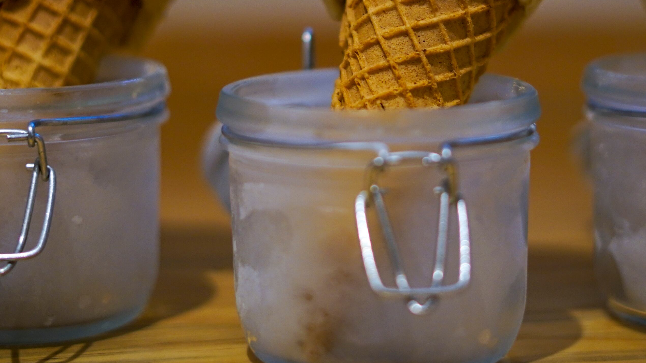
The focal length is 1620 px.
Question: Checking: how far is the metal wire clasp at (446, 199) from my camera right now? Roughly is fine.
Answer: It's about 48 cm away.

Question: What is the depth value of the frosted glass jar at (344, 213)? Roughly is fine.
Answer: 49 cm or so.

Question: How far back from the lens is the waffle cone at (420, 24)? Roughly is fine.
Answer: Close to 51 cm.

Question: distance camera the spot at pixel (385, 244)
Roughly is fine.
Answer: I'd estimate 48 cm.

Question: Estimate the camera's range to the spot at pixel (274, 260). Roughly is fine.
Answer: Estimated at 50 cm.

